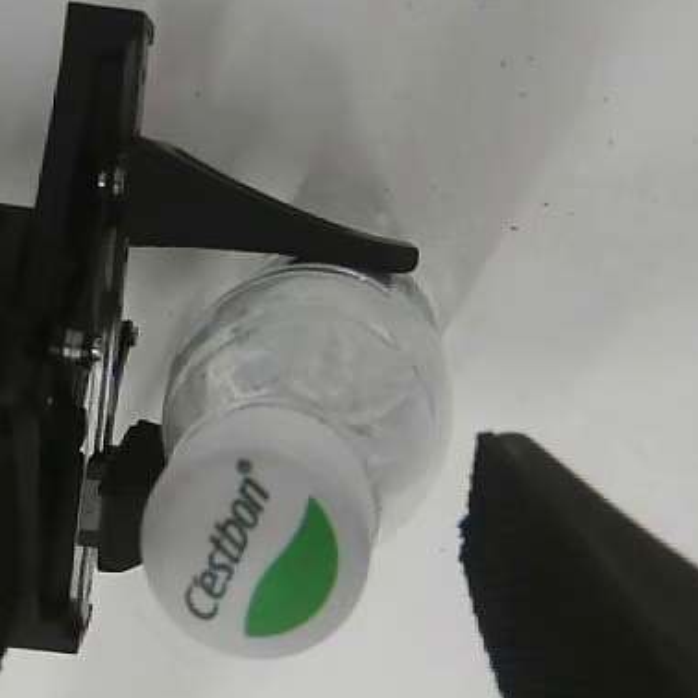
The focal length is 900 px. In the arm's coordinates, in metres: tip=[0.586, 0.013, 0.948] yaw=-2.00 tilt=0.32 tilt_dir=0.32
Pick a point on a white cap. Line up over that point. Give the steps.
White cap: pixel (259, 521)
Spot straight below the gripper: (244, 506)
Error right in the image ~ 0.003 m
Error up in the image ~ -0.001 m
Image right, in the arm's axes = (cos(yaw), sin(yaw)) = (cos(-2.00), sin(-2.00)) = (-0.416, -0.909)
Image up, in the arm's axes = (-sin(yaw), cos(yaw)) = (0.909, -0.416)
Move = error right * image right + error up * image up = 0.003 * (-0.416, -0.909) + (-0.001) * (0.909, -0.416) = (-0.002, -0.002) m
Target = tip + move = (0.586, 0.013) + (-0.002, -0.002) = (0.584, 0.011) m
Distance to move = sqrt((-0.002)**2 + (-0.002)**2) = 0.003 m
Lined up to begin with (within 0.02 m)? 0.003 < 0.02, so yes
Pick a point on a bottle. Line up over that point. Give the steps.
Bottle: pixel (305, 407)
Spot straight below the gripper: (244, 506)
Error right in the image ~ 0.005 m
Error up in the image ~ 0.008 m
Image right, in the arm's axes = (cos(yaw), sin(yaw)) = (cos(-2.00), sin(-2.00)) = (-0.416, -0.909)
Image up, in the arm's axes = (-sin(yaw), cos(yaw)) = (0.909, -0.416)
Move = error right * image right + error up * image up = 0.005 * (-0.416, -0.909) + 0.008 * (0.909, -0.416) = (0.005, -0.008) m
Target = tip + move = (0.586, 0.013) + (0.005, -0.008) = (0.591, 0.005) m
Distance to move = sqrt(0.005**2 + (-0.008)**2) = 0.009 m
Lined up to begin with (within 0.02 m)? 0.009 < 0.02, so yes
